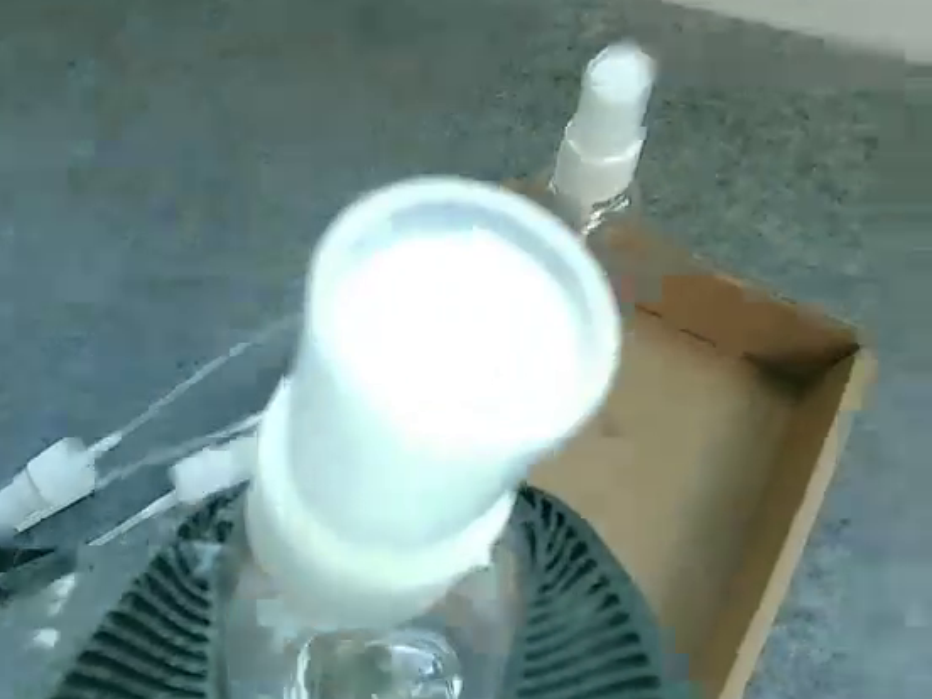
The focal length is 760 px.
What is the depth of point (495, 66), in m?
0.390
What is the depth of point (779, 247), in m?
0.338
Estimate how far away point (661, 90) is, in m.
0.377
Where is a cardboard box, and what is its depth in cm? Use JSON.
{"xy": [701, 473], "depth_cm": 29.6}
